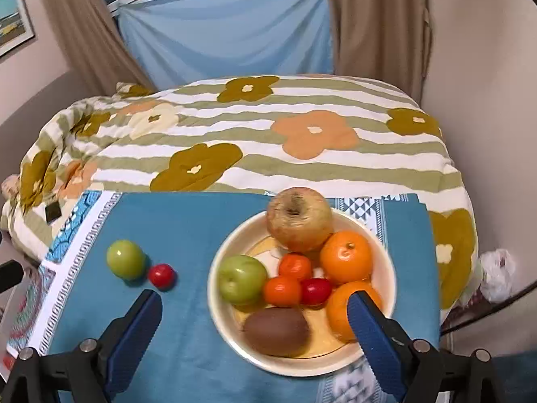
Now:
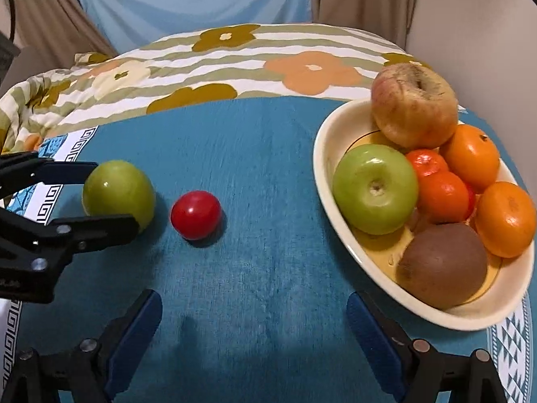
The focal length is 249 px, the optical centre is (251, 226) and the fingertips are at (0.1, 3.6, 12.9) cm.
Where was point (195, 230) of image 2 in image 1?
[159, 284]
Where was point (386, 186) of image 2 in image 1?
[236, 282]
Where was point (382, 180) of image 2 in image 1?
[234, 278]
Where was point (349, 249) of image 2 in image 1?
[210, 311]
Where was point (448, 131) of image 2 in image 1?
[313, 243]
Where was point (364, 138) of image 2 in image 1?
[268, 239]
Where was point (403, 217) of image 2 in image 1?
[245, 299]
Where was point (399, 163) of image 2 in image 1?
[247, 269]
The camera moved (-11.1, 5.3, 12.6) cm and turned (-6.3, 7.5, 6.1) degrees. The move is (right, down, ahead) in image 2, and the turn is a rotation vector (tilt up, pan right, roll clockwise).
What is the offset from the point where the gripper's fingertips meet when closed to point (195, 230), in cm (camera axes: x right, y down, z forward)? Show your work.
Same point in image 1: (159, 284)
Lens distortion: too large to triangulate
Depth by eye ≈ 14.9 cm
Right of the camera ≈ -3.5 cm
Down from the camera ≈ 0.2 cm
From the fingertips = (right, down, depth) - fingertips = (-3.5, 0.2, 14.9) - (0.1, 3.6, 12.9) = (-3.6, -3.4, 2.0) cm
If I closed now, would that point be between the fingertips? no
